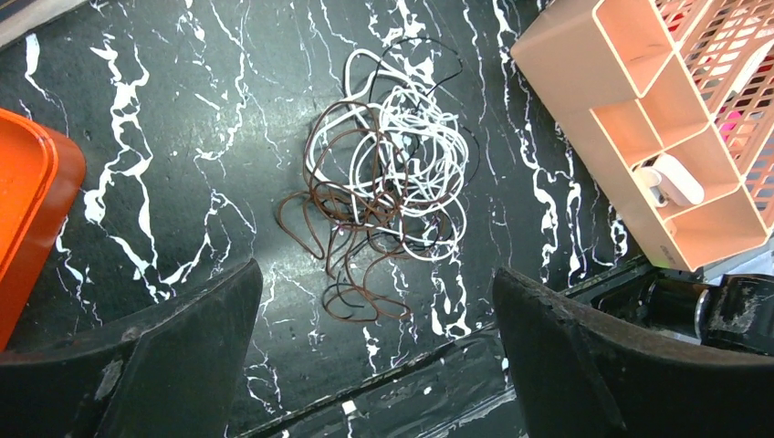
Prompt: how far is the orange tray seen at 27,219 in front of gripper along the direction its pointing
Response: Looking down the gripper's axis, the fingertips are behind the orange tray seen at 27,219 by 1.6 in.

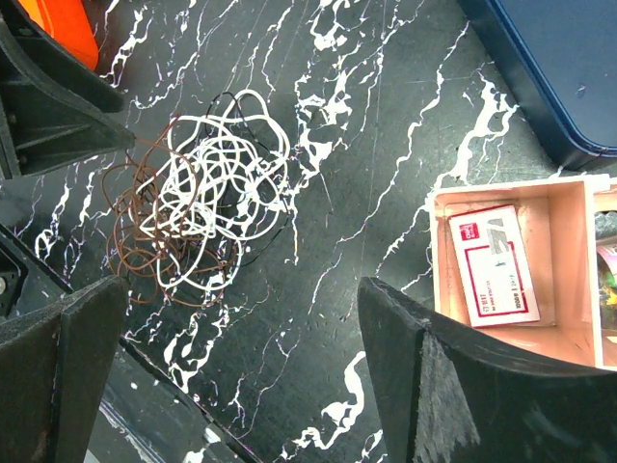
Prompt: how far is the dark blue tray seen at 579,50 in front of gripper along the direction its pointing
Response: Looking down the gripper's axis, the fingertips are behind the dark blue tray seen at 579,50 by 6.1 in.

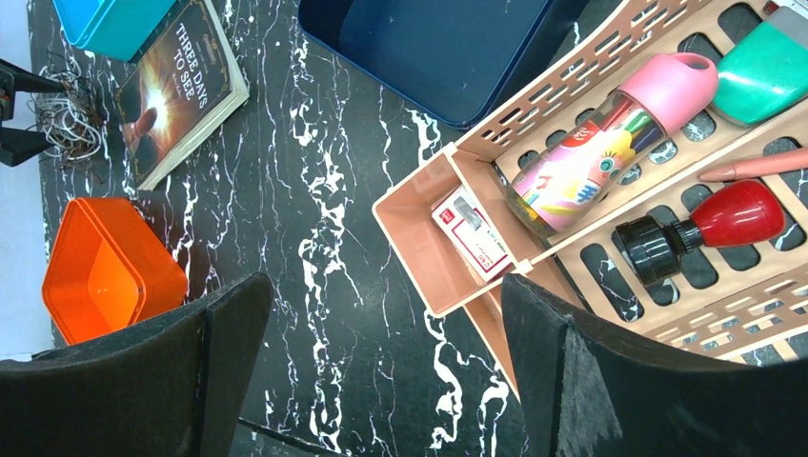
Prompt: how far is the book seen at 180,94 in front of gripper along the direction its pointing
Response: Looking down the gripper's axis, the fingertips are behind the book seen at 180,94 by 13.6 in.

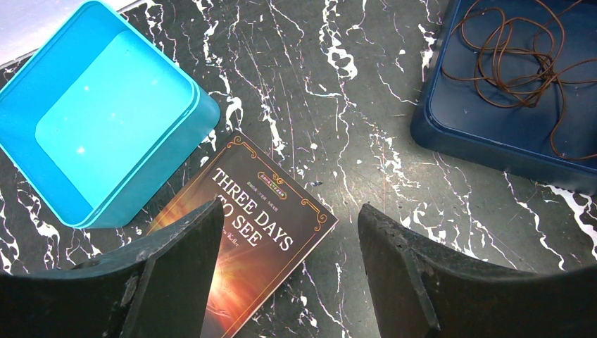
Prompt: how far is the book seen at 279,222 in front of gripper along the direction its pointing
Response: Looking down the gripper's axis, the fingertips are behind the book seen at 279,222 by 2.8 in.

